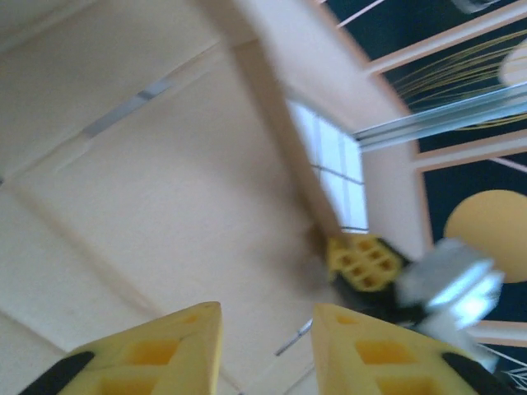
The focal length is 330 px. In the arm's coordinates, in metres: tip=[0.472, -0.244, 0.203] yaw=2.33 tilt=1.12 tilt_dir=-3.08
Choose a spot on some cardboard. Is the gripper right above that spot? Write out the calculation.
Cardboard: pixel (165, 206)
Where the gripper would land: (23, 307)
Offset right in the image ≈ 0.097 m
Offset up in the image ≈ 0.089 m
Image right, in the arm's axes = (cos(yaw), sin(yaw)) = (cos(2.33), sin(2.33)) = (-0.688, 0.725)
Image up, in the arm's axes = (-sin(yaw), cos(yaw)) = (-0.725, -0.688)
Move = offset right × image right + offset up × image up = 0.097 × (-0.688, 0.725) + 0.089 × (-0.725, -0.688) = (-0.131, 0.009) m
Target = tip + move = (0.472, -0.244) + (-0.131, 0.009) = (0.341, -0.235) m
Length of the move = √((-0.131)² + 0.009²) = 0.131 m
Lined up (within 0.02 m)? 0.131 ≥ 0.02, so no
